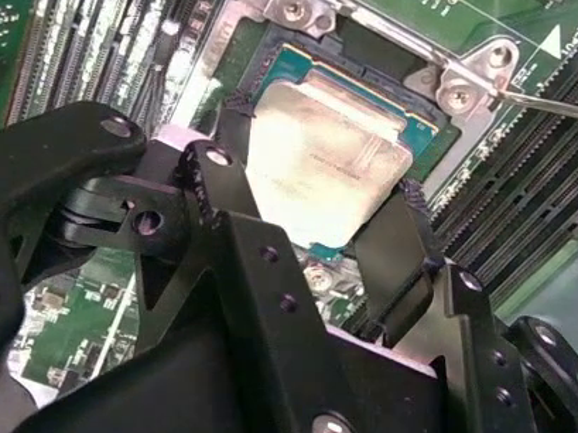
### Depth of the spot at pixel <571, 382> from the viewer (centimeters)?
10.3 cm.

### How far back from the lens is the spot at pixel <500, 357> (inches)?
3.8 in.

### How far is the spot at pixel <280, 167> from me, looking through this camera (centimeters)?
14.5 cm.

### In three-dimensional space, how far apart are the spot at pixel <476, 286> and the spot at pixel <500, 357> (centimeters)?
2.6 cm.

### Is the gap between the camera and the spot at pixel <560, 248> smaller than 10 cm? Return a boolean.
False

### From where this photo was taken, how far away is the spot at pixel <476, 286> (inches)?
4.8 in.

